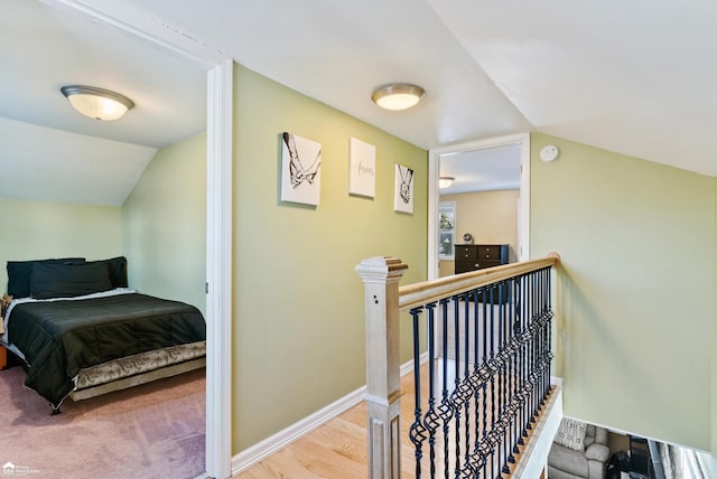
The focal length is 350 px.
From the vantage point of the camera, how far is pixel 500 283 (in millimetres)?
1731

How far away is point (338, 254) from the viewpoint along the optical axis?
8.03ft

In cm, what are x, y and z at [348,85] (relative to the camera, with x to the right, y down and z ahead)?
(-6, -89, 205)

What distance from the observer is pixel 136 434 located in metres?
2.12

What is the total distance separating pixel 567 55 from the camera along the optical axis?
1.42 metres

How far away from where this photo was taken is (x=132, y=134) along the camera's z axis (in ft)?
10.9

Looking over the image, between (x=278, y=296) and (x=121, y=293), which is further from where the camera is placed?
(x=121, y=293)

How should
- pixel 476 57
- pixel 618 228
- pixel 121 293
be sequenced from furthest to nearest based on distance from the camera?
1. pixel 121 293
2. pixel 618 228
3. pixel 476 57

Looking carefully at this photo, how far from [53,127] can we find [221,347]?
285 centimetres

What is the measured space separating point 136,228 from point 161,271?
2.68 ft

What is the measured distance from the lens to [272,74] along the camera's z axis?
1.91 meters

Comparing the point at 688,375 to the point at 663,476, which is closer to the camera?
the point at 688,375

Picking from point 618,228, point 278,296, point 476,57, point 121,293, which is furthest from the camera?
point 121,293

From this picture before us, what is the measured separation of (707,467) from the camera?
2.49 m

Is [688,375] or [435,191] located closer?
[688,375]

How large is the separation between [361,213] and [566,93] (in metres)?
1.45

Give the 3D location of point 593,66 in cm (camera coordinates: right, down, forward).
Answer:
(96, -70, 144)

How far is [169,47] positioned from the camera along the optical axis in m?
1.51

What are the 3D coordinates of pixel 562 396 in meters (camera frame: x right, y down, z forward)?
(1.58, 1.22, 2.74)

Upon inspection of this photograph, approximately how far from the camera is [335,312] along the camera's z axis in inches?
95.2

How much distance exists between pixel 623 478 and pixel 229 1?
647cm

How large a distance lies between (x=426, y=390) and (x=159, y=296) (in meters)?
2.85

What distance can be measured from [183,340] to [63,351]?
2.60 ft
